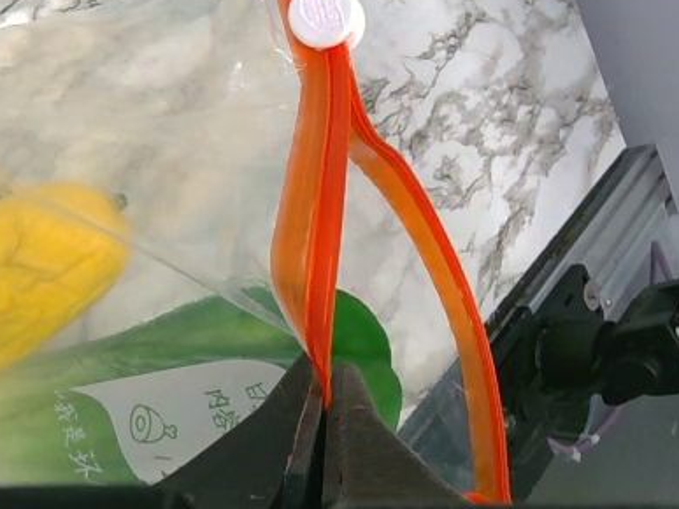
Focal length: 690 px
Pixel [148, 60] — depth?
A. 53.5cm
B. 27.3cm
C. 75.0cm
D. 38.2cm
D. 38.2cm

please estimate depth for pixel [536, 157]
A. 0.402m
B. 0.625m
B. 0.625m

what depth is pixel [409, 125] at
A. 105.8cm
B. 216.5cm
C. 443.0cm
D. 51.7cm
D. 51.7cm

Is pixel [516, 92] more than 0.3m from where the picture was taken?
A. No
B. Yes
B. Yes

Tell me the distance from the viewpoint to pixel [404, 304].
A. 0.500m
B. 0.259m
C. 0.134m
A. 0.500m

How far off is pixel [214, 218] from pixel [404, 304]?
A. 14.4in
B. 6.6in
B. 6.6in

